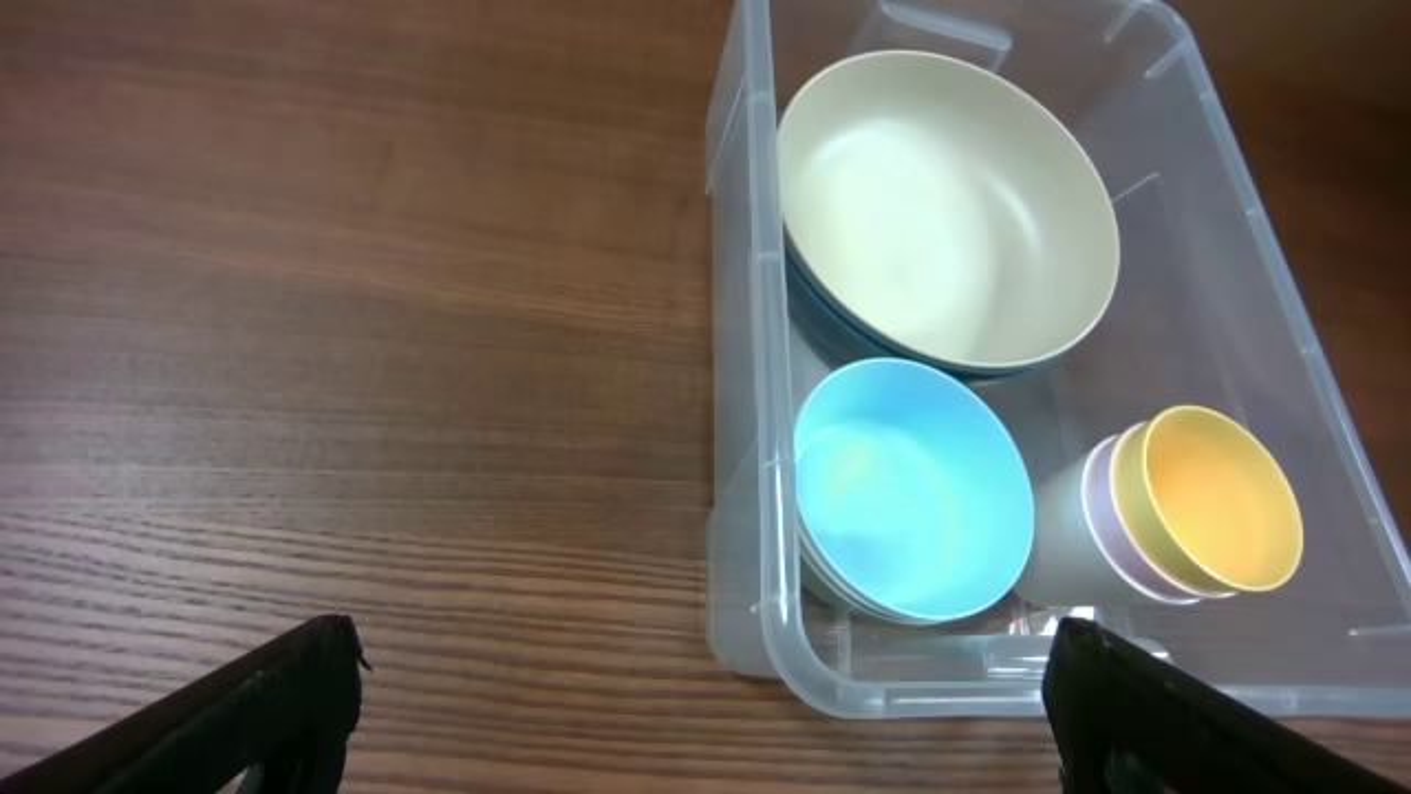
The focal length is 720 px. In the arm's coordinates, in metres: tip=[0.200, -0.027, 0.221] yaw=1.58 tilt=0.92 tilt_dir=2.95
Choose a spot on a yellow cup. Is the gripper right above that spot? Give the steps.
Yellow cup: at (1207, 503)
Going straight down, the gripper lands at: (557, 706)
Error right in the picture ≈ 0.255 m
Error up in the picture ≈ 0.079 m
Picture right, in the arm's axes = (cos(yaw), sin(yaw)) = (cos(1.58), sin(1.58)) = (-0.009, 1.000)
Picture up, in the arm's axes = (-sin(yaw), cos(yaw)) = (-1.000, -0.009)
Move = error right · picture right + error up · picture up = 0.255 · (-0.009, 1.000) + 0.079 · (-1.000, -0.009) = (-0.081, 0.254) m
Target = tip + move = (0.200, -0.027) + (-0.081, 0.254) = (0.119, 0.227) m
Distance to move = √((-0.081)² + 0.254²) = 0.267 m
Lined up (within 0.02 m)? 0.267 ≥ 0.02, so no
